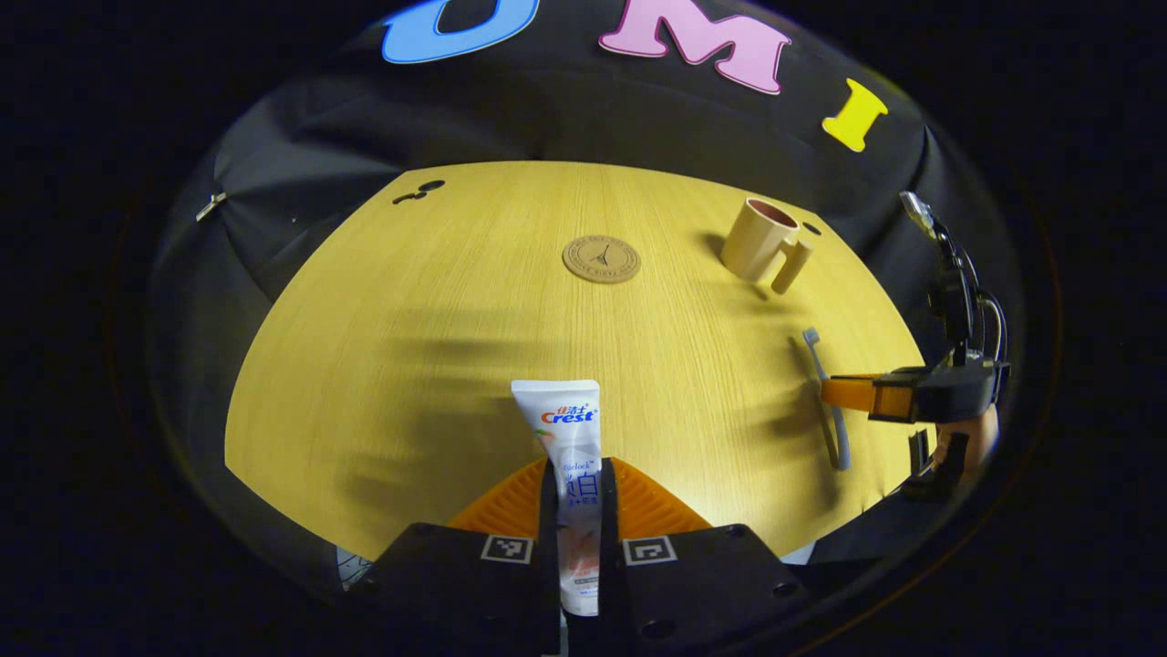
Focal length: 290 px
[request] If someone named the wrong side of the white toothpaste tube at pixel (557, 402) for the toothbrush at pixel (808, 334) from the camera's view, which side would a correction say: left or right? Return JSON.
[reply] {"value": "right"}
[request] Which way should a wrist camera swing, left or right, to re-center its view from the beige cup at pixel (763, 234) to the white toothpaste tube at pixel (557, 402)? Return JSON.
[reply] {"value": "left"}
